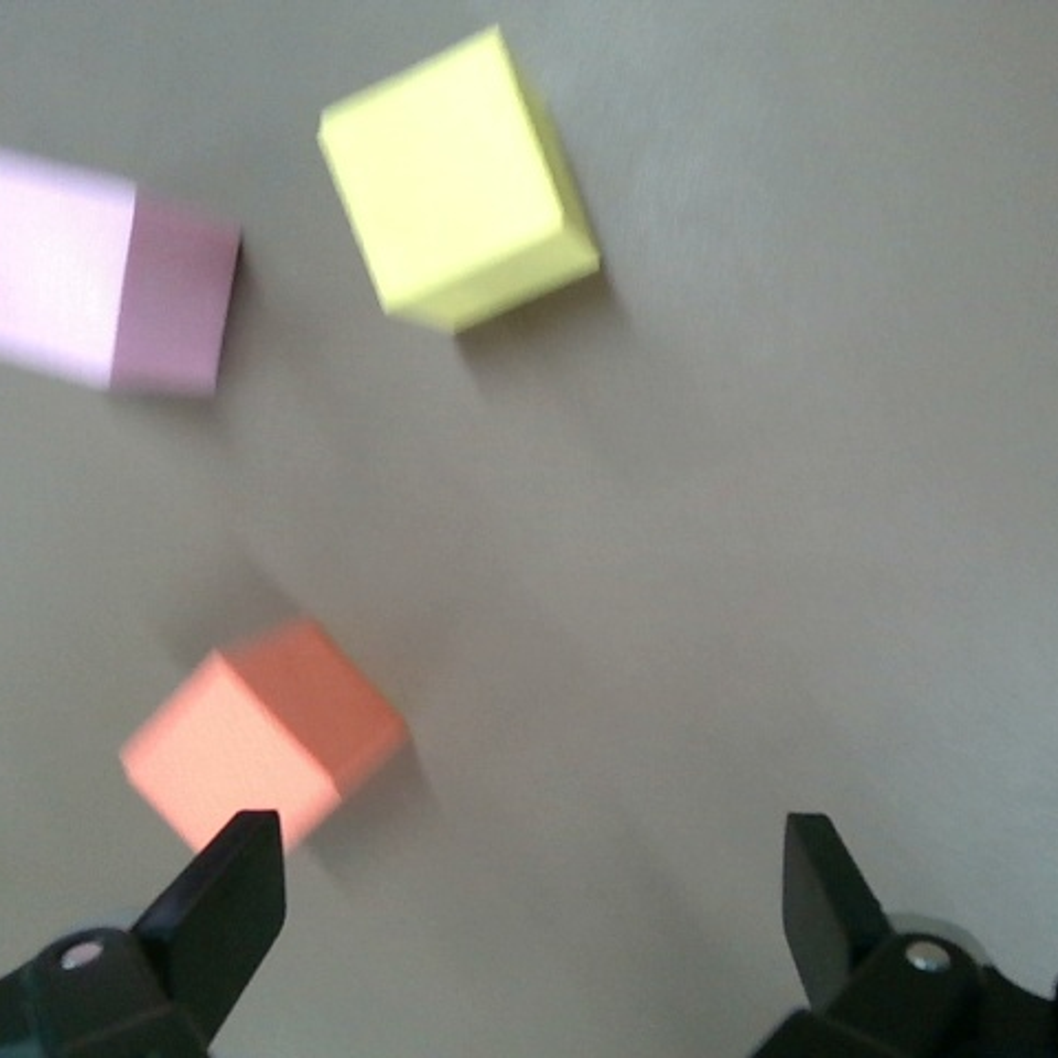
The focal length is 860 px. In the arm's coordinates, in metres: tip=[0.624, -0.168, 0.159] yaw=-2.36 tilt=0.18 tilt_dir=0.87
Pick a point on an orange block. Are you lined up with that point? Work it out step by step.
Orange block: at (261, 739)
Going straight down, the gripper lands at: (639, 656)
Offset right in the picture ≈ -0.123 m
Offset up in the picture ≈ -0.017 m
Picture right, in the arm's axes = (cos(yaw), sin(yaw)) = (cos(-2.36), sin(-2.36)) = (-0.710, -0.704)
Picture up, in the arm's axes = (-sin(yaw), cos(yaw)) = (0.704, -0.710)
Move = offset right × picture right + offset up × picture up = -0.123 × (-0.710, -0.704) + (-0.017) × (0.704, -0.710) = (0.075, 0.099) m
New position = tip + move = (0.624, -0.168) + (0.075, 0.099) = (0.699, -0.069) m
Distance to move = √(0.075² + 0.099²) = 0.124 m
Lined up (within 0.02 m)? 0.124 ≥ 0.02, so no
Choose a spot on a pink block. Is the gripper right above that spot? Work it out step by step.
Pink block: at (95, 272)
Going straight down, the gripper lands at: (639, 656)
Offset right in the picture ≈ -0.175 m
Offset up in the picture ≈ 0.141 m
Picture right, in the arm's axes = (cos(yaw), sin(yaw)) = (cos(-2.36), sin(-2.36)) = (-0.710, -0.704)
Picture up, in the arm's axes = (-sin(yaw), cos(yaw)) = (0.704, -0.710)
Move = offset right × picture right + offset up × picture up = -0.175 × (-0.710, -0.704) + 0.141 × (0.704, -0.710) = (0.224, 0.023) m
New position = tip + move = (0.624, -0.168) + (0.224, 0.023) = (0.848, -0.145) m
Distance to move = √(0.224² + 0.023²) = 0.225 m
Lined up (within 0.02 m)? 0.225 ≥ 0.02, so no
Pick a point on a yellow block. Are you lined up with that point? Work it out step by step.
Yellow block: at (459, 177)
Going straight down, the gripper lands at: (639, 656)
Offset right in the picture ≈ -0.045 m
Offset up in the picture ≈ 0.160 m
Picture right, in the arm's axes = (cos(yaw), sin(yaw)) = (cos(-2.36), sin(-2.36)) = (-0.710, -0.704)
Picture up, in the arm's axes = (-sin(yaw), cos(yaw)) = (0.704, -0.710)
Move = offset right × picture right + offset up × picture up = -0.045 × (-0.710, -0.704) + 0.160 × (0.704, -0.710) = (0.145, -0.082) m
New position = tip + move = (0.624, -0.168) + (0.145, -0.082) = (0.769, -0.250) m
Distance to move = √(0.145² + (-0.082)²) = 0.167 m
Lined up (within 0.02 m)? 0.167 ≥ 0.02, so no
